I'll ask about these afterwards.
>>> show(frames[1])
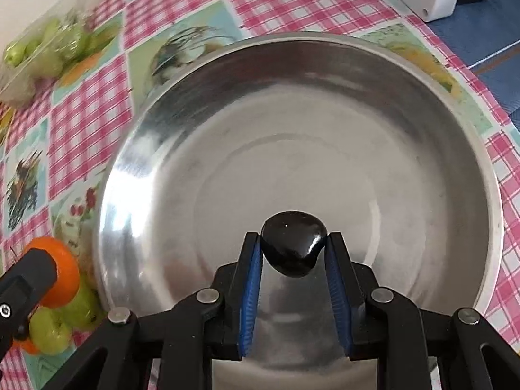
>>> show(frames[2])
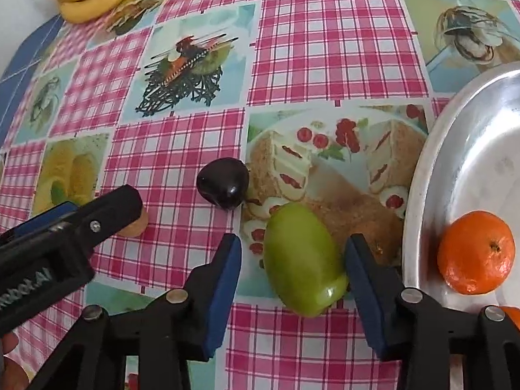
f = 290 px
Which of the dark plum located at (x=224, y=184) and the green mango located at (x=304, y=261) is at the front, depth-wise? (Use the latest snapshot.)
The green mango
